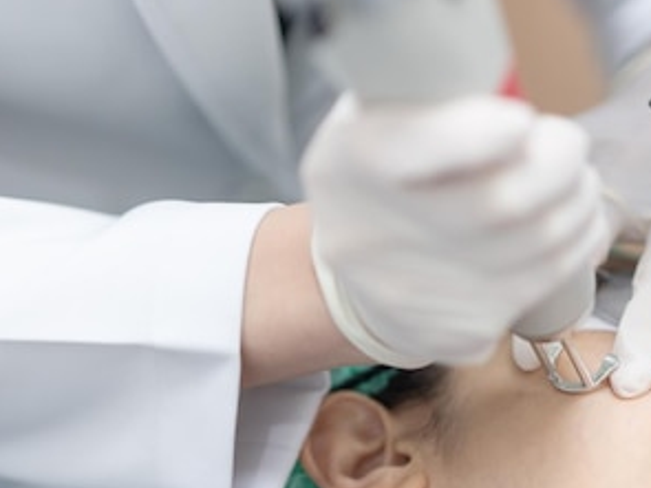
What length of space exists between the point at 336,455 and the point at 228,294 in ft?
0.57

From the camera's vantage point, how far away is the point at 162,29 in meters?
1.04

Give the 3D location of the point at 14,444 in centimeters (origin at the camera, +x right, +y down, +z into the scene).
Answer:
(-18, 12, 95)

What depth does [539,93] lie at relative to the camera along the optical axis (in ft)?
6.08

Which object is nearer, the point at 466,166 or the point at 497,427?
the point at 466,166

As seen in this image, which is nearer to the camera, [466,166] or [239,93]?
[466,166]

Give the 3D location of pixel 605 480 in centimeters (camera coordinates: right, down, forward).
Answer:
(16, 13, 89)

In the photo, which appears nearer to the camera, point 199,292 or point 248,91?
point 199,292

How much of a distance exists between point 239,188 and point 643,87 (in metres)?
0.31

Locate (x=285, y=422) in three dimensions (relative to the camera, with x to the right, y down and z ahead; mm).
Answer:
(-23, 103, 931)

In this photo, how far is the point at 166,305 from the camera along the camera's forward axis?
88 cm

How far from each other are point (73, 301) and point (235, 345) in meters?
0.10

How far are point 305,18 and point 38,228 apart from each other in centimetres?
38

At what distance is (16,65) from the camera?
3.46 ft

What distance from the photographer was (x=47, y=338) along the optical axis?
895 millimetres

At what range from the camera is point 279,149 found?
3.87 feet

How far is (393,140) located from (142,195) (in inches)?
22.5

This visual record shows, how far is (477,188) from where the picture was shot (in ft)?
2.14

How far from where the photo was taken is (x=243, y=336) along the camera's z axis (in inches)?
34.6

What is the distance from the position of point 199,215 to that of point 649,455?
0.29 m

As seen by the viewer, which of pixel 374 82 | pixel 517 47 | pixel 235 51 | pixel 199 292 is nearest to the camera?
pixel 374 82

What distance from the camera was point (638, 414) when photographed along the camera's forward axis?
0.90 m

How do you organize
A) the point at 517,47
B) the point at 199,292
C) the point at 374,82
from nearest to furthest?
the point at 374,82 < the point at 199,292 < the point at 517,47
